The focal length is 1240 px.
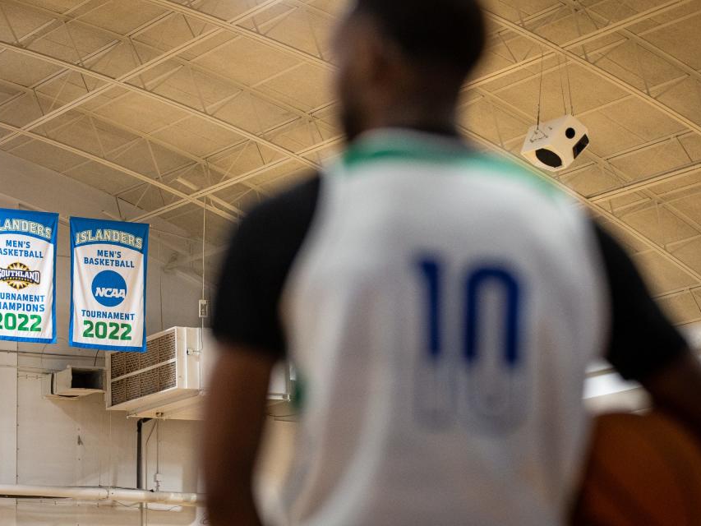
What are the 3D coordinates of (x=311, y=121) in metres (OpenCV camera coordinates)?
(-0.62, -2.28, 19.93)

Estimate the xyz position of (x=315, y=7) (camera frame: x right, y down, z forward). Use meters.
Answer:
(-0.48, -3.47, 16.85)

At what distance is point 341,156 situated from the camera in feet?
4.71

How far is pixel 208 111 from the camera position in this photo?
65.6 feet

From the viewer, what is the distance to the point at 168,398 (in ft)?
70.2

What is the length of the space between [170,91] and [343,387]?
740 inches

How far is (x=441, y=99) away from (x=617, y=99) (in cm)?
1708

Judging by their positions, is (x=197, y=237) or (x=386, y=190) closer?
(x=386, y=190)

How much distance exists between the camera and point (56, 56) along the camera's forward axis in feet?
62.2

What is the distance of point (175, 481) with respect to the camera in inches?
910

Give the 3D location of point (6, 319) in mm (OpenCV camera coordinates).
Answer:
(-4853, 795, 17529)

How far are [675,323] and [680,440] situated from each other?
0.18 metres

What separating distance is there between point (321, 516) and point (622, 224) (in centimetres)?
2025

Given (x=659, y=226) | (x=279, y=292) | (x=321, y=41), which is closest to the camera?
(x=279, y=292)

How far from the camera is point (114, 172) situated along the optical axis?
22.7m

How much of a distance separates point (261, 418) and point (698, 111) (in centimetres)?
1767

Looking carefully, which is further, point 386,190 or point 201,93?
point 201,93

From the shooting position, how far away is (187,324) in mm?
23935

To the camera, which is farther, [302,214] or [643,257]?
[643,257]

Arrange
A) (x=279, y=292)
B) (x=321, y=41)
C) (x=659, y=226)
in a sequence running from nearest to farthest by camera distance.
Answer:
(x=279, y=292) < (x=321, y=41) < (x=659, y=226)

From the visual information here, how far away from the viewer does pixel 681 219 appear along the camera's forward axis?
819 inches

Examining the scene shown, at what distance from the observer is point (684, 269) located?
20.7 m

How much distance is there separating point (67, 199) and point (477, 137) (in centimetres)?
797
